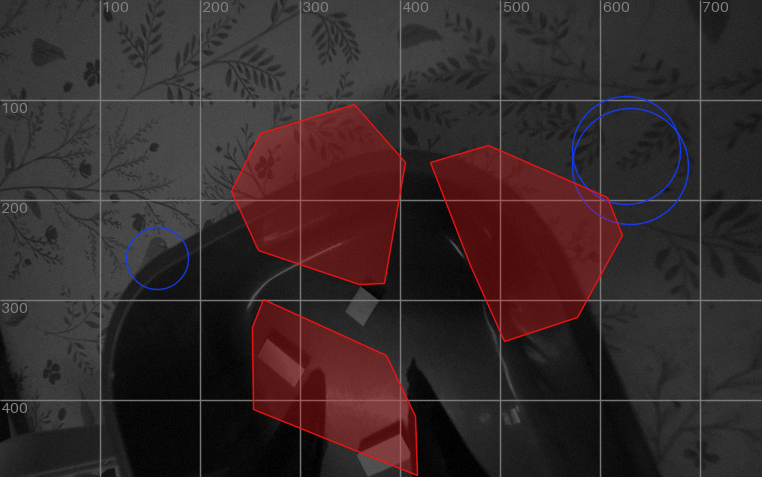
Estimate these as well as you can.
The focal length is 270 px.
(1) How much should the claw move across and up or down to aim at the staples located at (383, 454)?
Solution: 1.0 centimetres to the right, 7.2 centimetres down
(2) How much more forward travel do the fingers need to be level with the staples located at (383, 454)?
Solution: 1.4 centimetres
